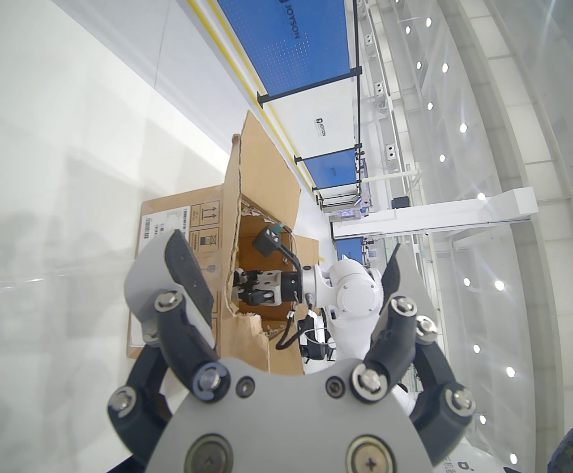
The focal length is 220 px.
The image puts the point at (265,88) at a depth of 2.3 metres.
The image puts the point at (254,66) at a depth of 2.1 metres.
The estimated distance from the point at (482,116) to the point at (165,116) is 6.7 metres.
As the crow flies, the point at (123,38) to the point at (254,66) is 1.4 metres.
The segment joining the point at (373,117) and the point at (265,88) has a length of 4.7 metres.
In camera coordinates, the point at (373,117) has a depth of 5.9 metres.
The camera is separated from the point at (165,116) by 0.4 metres.
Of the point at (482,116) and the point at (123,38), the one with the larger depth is the point at (482,116).
